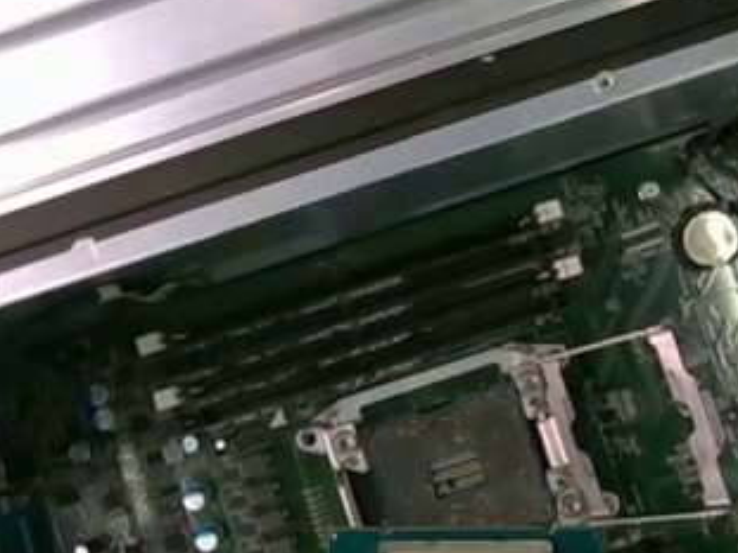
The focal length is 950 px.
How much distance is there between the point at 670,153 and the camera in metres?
0.34

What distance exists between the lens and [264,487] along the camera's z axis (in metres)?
0.34

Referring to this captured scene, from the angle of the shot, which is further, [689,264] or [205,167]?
[689,264]

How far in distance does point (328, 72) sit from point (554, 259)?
0.12 m

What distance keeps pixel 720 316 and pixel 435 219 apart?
0.359ft

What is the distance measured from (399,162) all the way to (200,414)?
0.17 meters

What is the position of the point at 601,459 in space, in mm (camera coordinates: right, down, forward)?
(84, 66, 336)

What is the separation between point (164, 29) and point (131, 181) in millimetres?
197

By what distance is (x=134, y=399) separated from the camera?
1.138 feet

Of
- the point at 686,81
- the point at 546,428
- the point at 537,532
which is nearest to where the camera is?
the point at 537,532

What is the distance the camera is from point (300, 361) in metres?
0.34

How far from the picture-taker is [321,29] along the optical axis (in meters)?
0.37

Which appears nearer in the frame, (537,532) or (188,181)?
(537,532)

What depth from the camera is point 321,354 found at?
0.34 meters

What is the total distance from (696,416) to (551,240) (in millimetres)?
83

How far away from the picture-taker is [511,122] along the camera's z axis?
0.20 meters

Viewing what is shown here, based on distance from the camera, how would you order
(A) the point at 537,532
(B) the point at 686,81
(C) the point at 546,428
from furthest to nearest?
(C) the point at 546,428, (B) the point at 686,81, (A) the point at 537,532

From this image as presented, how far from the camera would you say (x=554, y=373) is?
330 mm

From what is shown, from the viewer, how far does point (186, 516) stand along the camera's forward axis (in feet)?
1.12

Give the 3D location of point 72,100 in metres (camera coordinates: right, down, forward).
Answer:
(-0.117, -0.070, 0.378)

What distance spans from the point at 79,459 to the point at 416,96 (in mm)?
214

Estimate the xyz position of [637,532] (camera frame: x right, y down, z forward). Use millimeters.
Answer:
(96, 92, 333)
